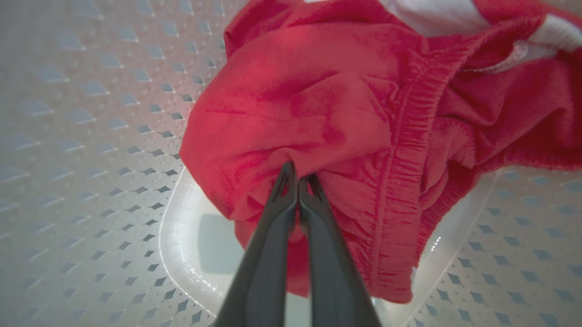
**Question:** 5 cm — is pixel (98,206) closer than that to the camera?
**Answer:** no

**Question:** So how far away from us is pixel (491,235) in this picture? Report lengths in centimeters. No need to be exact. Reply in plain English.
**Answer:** The depth of pixel (491,235) is 14 cm.

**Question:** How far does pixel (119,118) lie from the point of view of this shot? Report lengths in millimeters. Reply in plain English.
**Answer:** Seen from the camera, pixel (119,118) lies at a depth of 89 mm.

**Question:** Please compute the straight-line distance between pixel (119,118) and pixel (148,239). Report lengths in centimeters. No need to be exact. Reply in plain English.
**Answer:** Pixel (119,118) and pixel (148,239) sit about 8 cm from each other.

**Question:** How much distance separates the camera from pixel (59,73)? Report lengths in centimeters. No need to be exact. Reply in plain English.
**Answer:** Measured from the camera, pixel (59,73) is 6 cm away.

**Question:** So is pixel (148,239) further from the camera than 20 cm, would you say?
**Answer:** no

